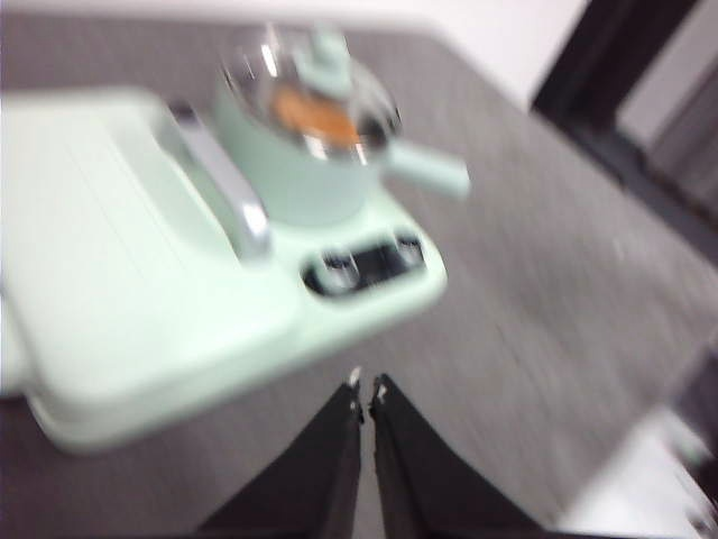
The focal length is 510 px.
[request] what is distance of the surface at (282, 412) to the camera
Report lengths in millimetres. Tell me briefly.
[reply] 389 mm, roughly.
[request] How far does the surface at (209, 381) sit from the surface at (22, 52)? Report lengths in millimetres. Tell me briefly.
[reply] Around 481 mm, point to point.
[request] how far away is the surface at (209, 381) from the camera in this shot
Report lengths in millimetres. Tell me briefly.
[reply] Depth: 332 mm.
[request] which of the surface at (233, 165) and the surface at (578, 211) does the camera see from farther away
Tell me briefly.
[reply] Looks like the surface at (578, 211).
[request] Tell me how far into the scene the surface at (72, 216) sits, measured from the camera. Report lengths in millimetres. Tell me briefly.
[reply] That's 336 mm.
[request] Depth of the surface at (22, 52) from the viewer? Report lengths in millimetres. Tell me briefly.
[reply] The depth is 565 mm.
